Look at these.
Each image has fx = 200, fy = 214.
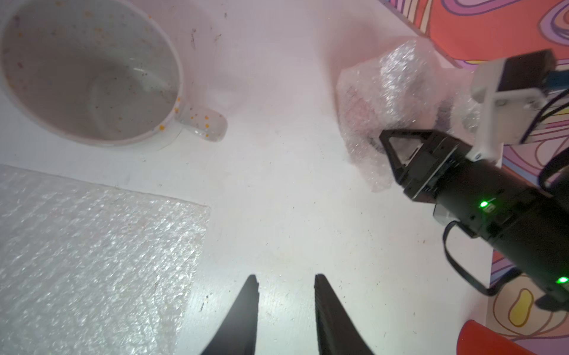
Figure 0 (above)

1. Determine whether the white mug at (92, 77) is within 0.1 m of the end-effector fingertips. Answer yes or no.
No
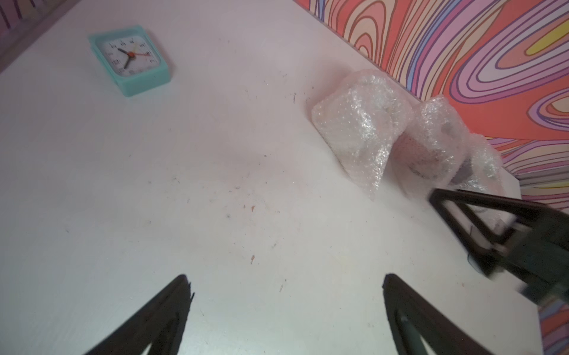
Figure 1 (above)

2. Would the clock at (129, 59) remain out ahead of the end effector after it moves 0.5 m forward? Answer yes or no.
No
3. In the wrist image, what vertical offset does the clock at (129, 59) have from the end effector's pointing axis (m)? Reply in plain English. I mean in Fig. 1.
0.096 m up in the tool frame.
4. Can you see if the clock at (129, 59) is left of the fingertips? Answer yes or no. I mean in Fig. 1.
Yes
